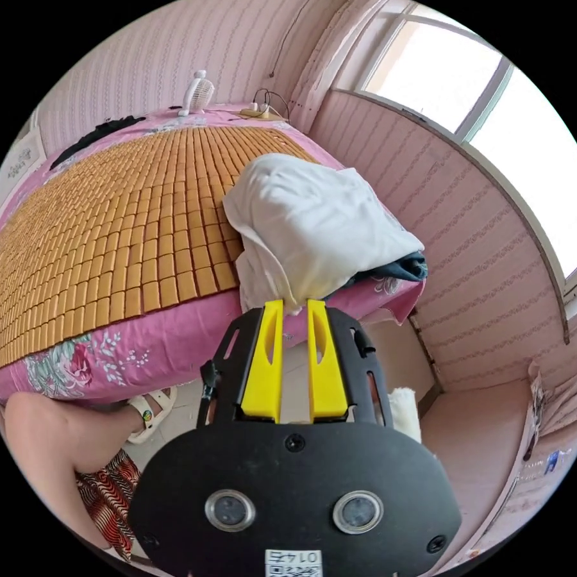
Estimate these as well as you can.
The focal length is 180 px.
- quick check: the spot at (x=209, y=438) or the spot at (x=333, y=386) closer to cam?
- The spot at (x=209, y=438), I think.
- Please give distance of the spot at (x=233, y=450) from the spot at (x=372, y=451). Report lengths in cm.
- Roughly 4.1 cm.
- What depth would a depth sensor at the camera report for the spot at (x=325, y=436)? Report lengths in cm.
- The depth is 4.2 cm.
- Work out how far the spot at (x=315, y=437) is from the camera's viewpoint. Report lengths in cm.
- Somewhere near 4.2 cm.
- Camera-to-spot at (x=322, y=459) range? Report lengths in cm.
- The depth is 3.5 cm.
